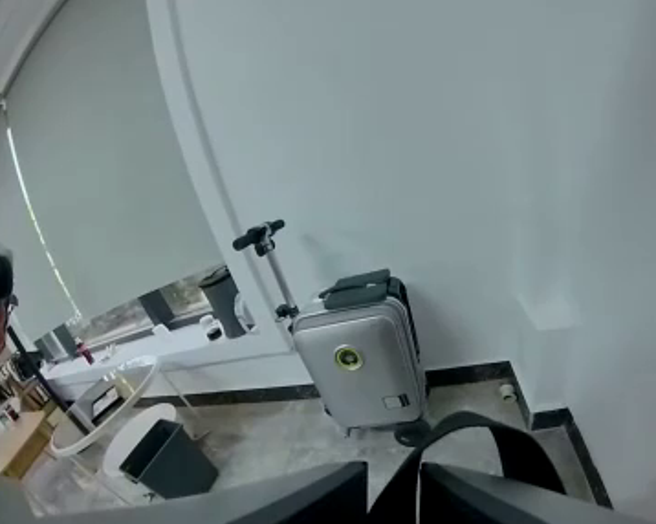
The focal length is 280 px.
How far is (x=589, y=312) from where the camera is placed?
0.47m

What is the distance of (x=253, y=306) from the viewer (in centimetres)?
112.4

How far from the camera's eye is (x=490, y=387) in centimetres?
89.8

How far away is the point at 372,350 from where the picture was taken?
2.244 feet

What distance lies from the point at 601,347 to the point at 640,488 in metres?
0.34

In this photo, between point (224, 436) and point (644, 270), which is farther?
point (224, 436)

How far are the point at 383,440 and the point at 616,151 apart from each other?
1094 millimetres

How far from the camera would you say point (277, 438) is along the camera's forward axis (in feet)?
3.58

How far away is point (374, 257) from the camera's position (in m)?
0.92

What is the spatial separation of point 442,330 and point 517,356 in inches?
12.04

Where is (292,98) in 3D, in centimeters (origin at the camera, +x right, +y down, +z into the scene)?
(-12.2, -49.5, 83.9)

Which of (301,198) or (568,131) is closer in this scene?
(568,131)

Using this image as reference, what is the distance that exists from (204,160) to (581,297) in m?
1.23

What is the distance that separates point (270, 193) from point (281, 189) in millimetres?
41

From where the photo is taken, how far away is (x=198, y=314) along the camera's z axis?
1587mm

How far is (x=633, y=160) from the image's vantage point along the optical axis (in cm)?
29.3

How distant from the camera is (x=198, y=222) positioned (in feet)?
4.13

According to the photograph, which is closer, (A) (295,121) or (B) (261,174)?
(A) (295,121)

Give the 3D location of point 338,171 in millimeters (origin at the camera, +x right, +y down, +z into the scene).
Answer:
(25, -277, 869)

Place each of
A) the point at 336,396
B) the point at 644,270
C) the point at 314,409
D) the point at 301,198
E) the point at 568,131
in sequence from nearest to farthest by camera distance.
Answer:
the point at 644,270, the point at 568,131, the point at 336,396, the point at 301,198, the point at 314,409

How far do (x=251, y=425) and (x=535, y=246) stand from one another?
1432 mm

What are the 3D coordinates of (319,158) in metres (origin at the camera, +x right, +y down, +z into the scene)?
(-0.031, -0.316, 0.874)

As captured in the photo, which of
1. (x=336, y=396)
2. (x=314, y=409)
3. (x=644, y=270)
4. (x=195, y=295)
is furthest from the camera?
(x=195, y=295)
